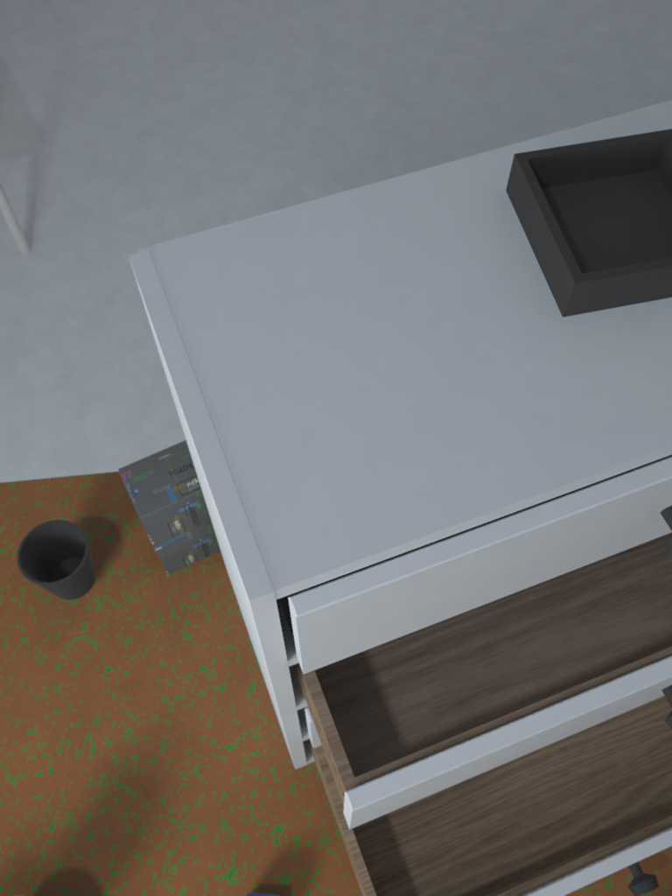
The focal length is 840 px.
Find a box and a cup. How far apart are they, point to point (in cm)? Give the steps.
Box: pixel (171, 507), depth ≈ 86.2 cm
Cup: pixel (58, 559), depth ≈ 98.8 cm
Offset in the image plane ≈ 17.4 cm
Depth offset = 98.8 - 86.2 = 12.6 cm
Distance = √(offset in the image plane² + depth offset²) = √(17.4² + 12.6²) = 21.5 cm
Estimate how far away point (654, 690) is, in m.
0.580
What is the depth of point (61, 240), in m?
2.346
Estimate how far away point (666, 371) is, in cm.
48.5
